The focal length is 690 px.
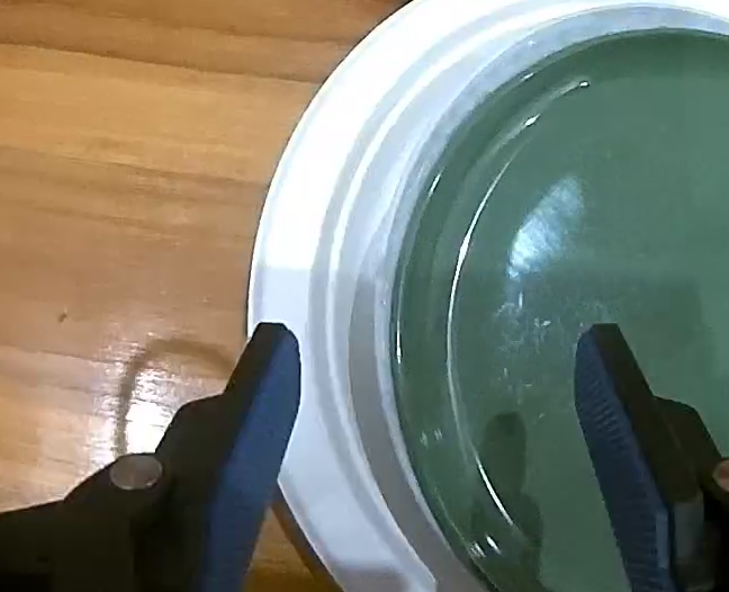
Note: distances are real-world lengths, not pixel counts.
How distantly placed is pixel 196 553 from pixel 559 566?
0.098 metres

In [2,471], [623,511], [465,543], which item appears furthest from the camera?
[2,471]

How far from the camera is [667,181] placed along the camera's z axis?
0.165m

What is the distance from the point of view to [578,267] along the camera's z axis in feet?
0.528

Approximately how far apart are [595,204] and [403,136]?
0.051 metres

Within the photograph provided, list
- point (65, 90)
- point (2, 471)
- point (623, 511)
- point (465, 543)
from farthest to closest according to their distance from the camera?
point (65, 90) > point (2, 471) > point (465, 543) > point (623, 511)

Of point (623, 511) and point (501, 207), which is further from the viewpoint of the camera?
point (501, 207)

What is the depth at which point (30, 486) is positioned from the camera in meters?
0.164

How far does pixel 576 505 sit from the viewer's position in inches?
5.86

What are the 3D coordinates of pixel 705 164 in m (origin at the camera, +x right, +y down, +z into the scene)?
(0.091, -0.033, 0.166)

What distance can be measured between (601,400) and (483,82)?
0.324 feet

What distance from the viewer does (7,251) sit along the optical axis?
174 millimetres

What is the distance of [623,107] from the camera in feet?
0.545

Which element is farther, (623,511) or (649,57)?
(649,57)

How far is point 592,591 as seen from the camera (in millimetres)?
142

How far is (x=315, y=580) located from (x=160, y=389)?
6.2 cm

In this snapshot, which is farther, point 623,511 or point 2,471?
point 2,471

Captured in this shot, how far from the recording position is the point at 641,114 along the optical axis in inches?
6.54

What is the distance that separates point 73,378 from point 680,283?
157 millimetres

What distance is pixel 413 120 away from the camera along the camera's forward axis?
0.565 ft

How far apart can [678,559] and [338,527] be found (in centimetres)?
9.3

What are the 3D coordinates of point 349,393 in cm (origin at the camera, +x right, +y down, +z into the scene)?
(-0.4, 2.3, 15.9)

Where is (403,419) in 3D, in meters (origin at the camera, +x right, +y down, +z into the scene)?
(0.008, 0.027, 0.148)
